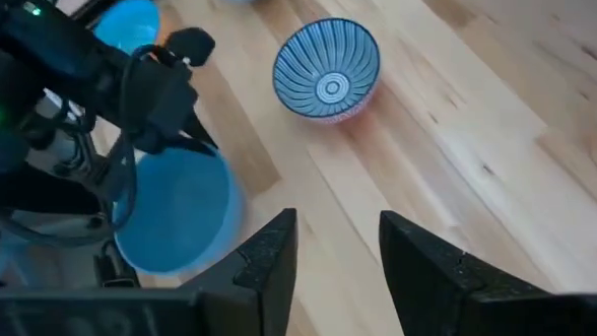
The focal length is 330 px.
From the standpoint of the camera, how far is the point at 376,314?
33.1 cm

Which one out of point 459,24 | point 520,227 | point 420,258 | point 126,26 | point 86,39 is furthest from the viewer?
point 126,26

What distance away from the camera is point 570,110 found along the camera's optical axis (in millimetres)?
322

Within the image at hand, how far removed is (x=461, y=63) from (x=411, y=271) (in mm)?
366

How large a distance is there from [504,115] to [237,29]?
0.378 meters

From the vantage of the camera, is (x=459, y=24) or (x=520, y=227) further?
(x=459, y=24)

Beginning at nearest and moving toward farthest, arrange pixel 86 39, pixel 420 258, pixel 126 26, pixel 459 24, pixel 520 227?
pixel 420 258 < pixel 86 39 < pixel 520 227 < pixel 459 24 < pixel 126 26

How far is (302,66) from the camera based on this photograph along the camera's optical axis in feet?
1.311

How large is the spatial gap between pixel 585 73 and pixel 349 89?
241 millimetres

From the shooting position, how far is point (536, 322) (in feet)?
0.133

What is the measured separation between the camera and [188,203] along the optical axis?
0.412 m

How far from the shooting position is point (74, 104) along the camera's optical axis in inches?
11.63

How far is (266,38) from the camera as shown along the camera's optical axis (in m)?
0.474

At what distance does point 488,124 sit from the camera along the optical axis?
0.344 m

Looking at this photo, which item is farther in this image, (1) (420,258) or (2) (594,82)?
(2) (594,82)

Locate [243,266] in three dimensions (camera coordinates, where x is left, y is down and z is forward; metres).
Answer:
(0.011, 0.020, 0.068)

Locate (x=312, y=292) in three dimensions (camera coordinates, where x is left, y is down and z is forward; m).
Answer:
(-0.015, 0.136, 0.358)

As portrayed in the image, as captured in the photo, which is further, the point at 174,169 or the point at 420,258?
the point at 174,169

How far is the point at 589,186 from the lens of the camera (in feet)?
0.984

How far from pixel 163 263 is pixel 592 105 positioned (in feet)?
1.573

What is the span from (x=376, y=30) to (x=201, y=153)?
0.881ft

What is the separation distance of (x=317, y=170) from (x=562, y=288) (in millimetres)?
263

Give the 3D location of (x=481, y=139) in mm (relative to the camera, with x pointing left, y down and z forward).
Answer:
(-195, -30, 343)
